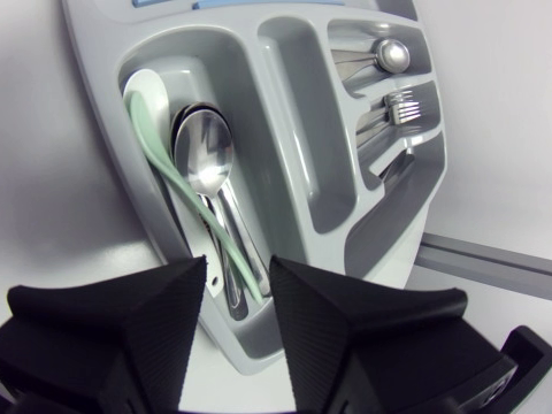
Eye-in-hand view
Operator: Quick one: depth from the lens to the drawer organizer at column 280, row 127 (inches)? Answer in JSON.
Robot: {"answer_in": 4.7}
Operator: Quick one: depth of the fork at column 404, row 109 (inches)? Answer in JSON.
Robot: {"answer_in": 11.2}
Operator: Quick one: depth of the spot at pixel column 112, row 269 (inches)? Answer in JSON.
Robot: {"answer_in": 4.4}
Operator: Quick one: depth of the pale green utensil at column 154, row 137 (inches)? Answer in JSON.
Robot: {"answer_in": 4.0}
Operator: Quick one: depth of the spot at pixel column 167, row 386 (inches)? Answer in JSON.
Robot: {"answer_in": 2.6}
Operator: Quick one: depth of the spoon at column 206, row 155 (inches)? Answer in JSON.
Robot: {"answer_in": 4.9}
